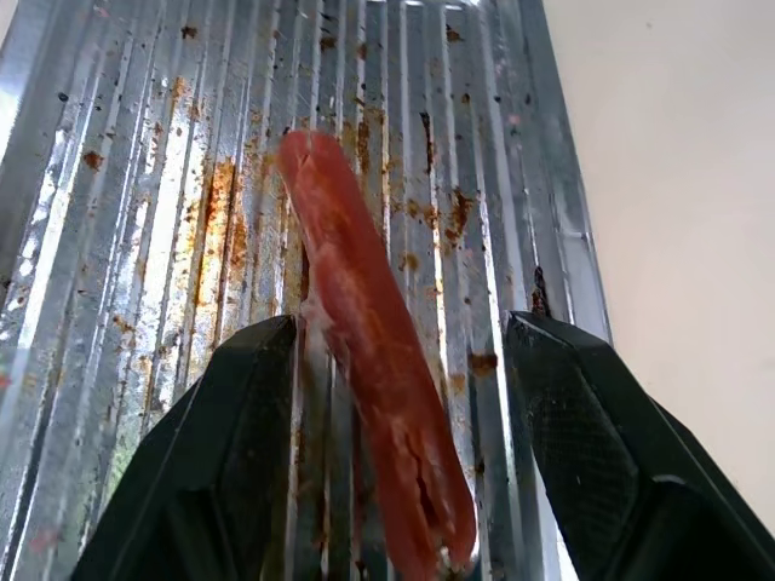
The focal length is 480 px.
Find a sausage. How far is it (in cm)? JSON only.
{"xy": [424, 495], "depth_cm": 8.5}
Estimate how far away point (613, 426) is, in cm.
6.2
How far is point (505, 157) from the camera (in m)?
0.132
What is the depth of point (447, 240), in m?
0.122
